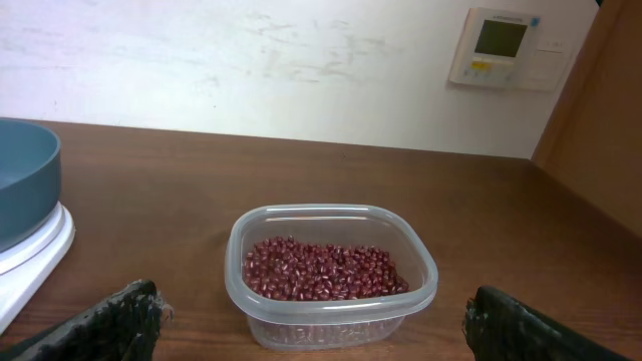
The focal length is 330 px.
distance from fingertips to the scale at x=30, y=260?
about 30.1 cm

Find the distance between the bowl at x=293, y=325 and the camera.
about 21.2 cm

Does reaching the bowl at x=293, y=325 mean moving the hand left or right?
left

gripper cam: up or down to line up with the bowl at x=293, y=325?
down

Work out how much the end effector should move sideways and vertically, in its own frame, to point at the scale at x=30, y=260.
left by 24.3 cm, then down by 10.3 cm

